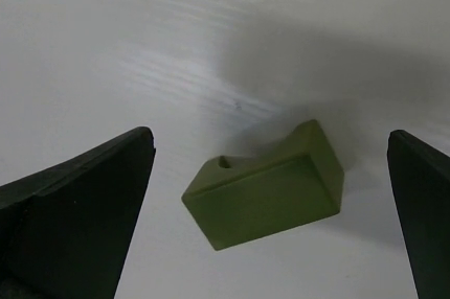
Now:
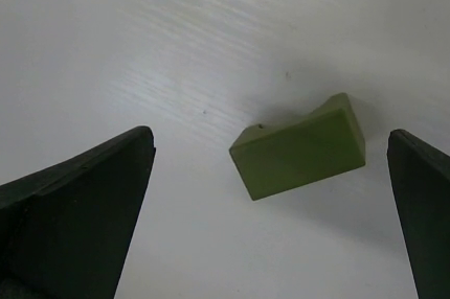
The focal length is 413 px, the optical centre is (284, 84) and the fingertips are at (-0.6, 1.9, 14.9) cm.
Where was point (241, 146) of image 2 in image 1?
[196, 193]
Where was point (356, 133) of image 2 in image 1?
[326, 174]
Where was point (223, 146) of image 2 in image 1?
[175, 193]
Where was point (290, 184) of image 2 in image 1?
[257, 233]
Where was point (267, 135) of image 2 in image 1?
[227, 179]
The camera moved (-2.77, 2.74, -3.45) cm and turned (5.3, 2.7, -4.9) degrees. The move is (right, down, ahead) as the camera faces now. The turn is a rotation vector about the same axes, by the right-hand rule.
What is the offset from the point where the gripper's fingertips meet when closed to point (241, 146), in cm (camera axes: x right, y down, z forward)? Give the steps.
In image 1: (196, 193)
Lens distortion: small
Corrected for the turn = (196, 193) rotated by (-5.3, -2.7, 4.9) degrees = (161, 227)
Disparity in y = 227 - 146 = 81 px
Pixels from centre = 227 - 84 = 143 px
Depth = (focal length × move down - pixels from centre × move ahead) / disparity = (413 × 2.74 - 143 × (-3.45)) / 81 = (1131.62 - (-493.35)) / 81 = 1624.97 / 81 = 20.1 cm
Right of the camera = (x - centre x) × depth / focal length = (241 - 284) × 20.1 / 413 = -2.1 cm
Down from the camera = (y - centre y) × depth / focal length = (146 - 84) × 20.1 / 413 = 3.0 cm
Offset = (right, down, depth) - fingertips = (-2.1, 3.0, 20.1) - (-0.6, 1.9, 14.9) = (-1.5, 1.1, 5.2) cm
Between the fingers? no
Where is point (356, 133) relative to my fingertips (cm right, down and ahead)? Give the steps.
In image 1: (326, 174)
Lens distortion: small
Corrected for the turn = (326, 174) rotated by (-5.3, -2.7, 4.9) degrees = (298, 217)
Disparity in y = 217 - 133 = 84 px
Pixels from centre = 217 - 84 = 133 px
Depth = (focal length × move down - pixels from centre × move ahead) / disparity = (413 × 2.74 - 133 × (-3.45)) / 84 = (1131.62 - (-458.85)) / 84 = 1590.47 / 84 = 18.9 cm
Right of the camera = (x - centre x) × depth / focal length = (356 - 284) × 18.9 / 413 = 3.3 cm
Down from the camera = (y - centre y) × depth / focal length = (133 - 84) × 18.9 / 413 = 2.2 cm
Offset = (right, down, depth) - fingertips = (3.3, 2.2, 18.9) - (-0.6, 1.9, 14.9) = (3.9, 0.3, 4.0) cm
Between the fingers? no
